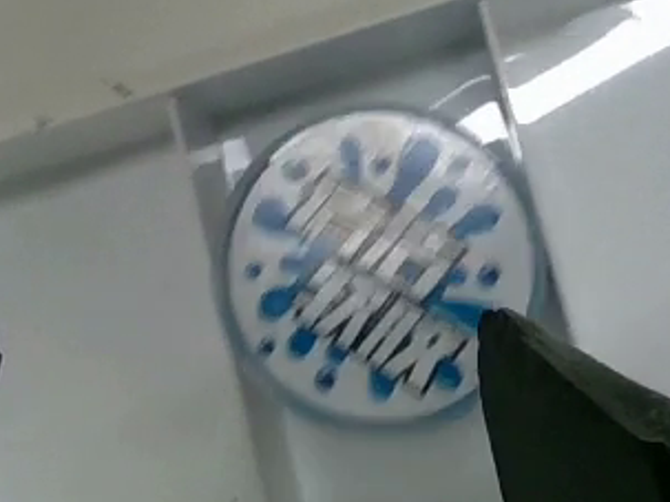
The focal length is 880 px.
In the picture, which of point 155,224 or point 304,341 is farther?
point 155,224

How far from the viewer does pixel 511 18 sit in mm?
223

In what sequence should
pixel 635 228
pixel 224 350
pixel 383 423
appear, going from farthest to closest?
pixel 224 350, pixel 635 228, pixel 383 423

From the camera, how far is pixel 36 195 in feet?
0.861

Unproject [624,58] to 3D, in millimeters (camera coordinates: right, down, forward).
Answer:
(74, -50, 229)

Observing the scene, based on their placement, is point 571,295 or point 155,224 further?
point 155,224

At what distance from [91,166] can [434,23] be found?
0.110 m

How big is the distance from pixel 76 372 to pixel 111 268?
33 millimetres

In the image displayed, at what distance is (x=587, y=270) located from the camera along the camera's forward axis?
228 millimetres

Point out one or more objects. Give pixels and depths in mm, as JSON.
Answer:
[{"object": "tray", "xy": [615, 49], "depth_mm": 229}]

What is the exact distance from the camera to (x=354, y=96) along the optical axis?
24.0 centimetres

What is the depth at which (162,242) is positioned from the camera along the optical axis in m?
0.257

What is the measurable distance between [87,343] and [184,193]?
5.4 centimetres

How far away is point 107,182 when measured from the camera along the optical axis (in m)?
0.260

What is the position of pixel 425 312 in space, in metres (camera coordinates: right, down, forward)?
(0.017, 0.012, 0.169)

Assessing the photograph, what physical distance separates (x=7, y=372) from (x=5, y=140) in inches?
3.09

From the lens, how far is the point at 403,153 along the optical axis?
0.557 ft

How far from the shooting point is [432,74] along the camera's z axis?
238 millimetres
